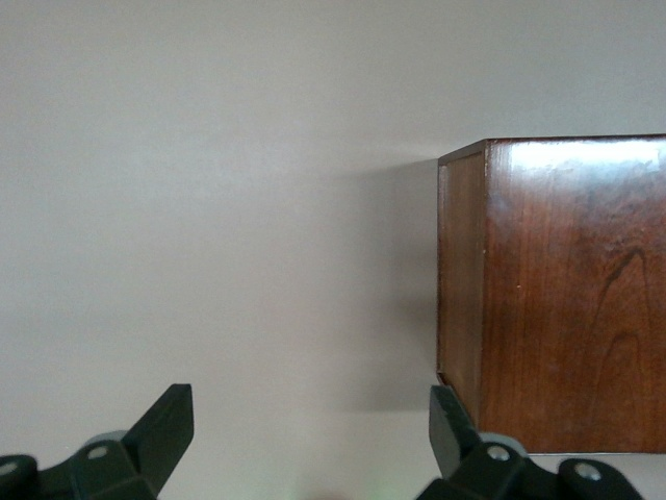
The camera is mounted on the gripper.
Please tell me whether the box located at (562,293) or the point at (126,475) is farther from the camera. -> box located at (562,293)
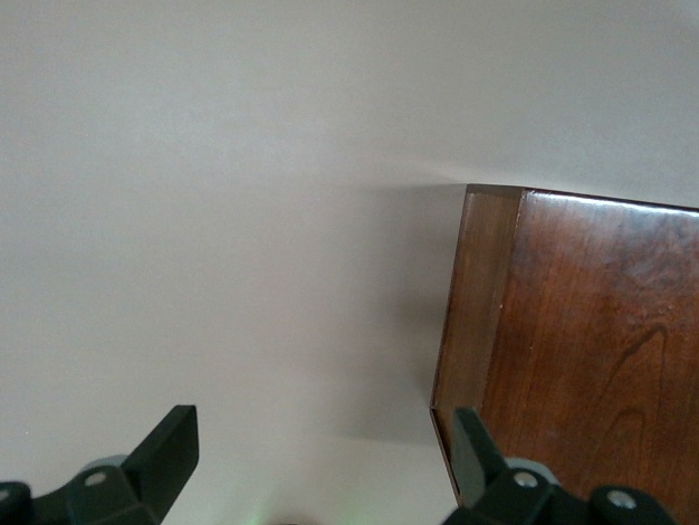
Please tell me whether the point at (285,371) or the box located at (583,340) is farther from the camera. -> point at (285,371)
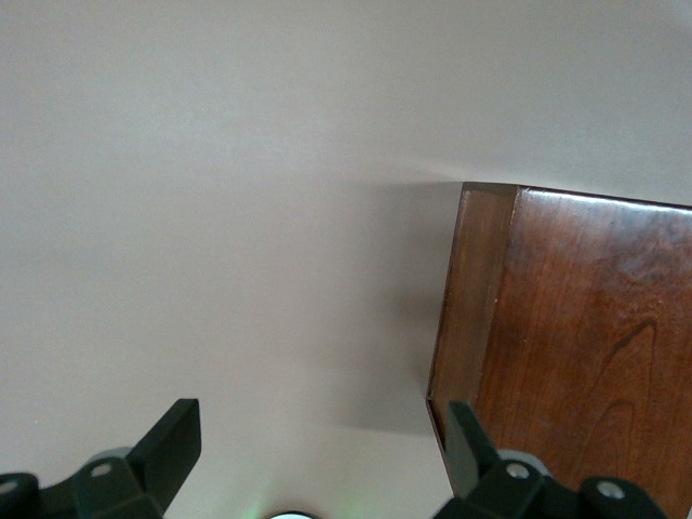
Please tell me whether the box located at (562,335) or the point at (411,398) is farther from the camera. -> point at (411,398)
